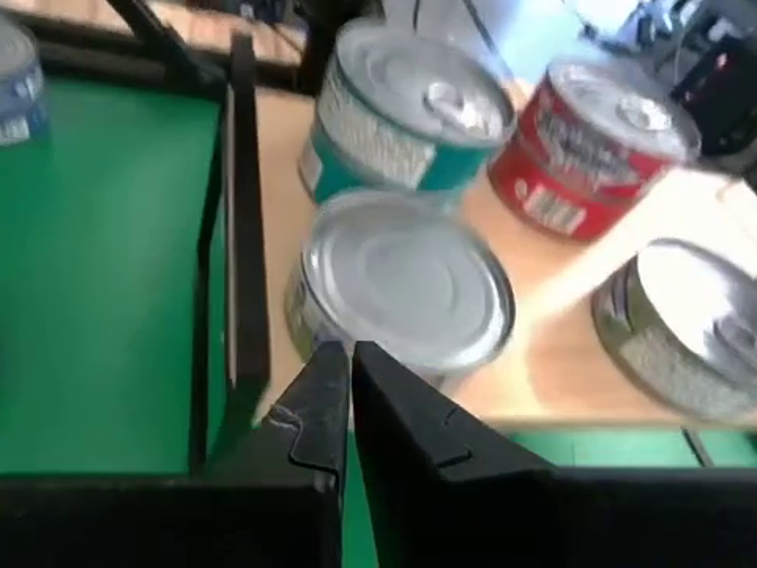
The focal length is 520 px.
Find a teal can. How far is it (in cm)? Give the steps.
Pixel: (415, 112)
Opposite edges: (317, 101), (486, 157)
Span in pixels = √((486 - 317)² + (157 - 101)²) = 178 px
Real span ≈ 7.9 cm
Distance = focal length · real span / span in pixels = 520 · 7.9 / 178 = 23.1 cm
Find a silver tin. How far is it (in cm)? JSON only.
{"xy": [699, 333], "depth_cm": 22.5}
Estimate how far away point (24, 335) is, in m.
0.327
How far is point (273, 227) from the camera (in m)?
0.241
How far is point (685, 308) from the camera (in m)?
0.233
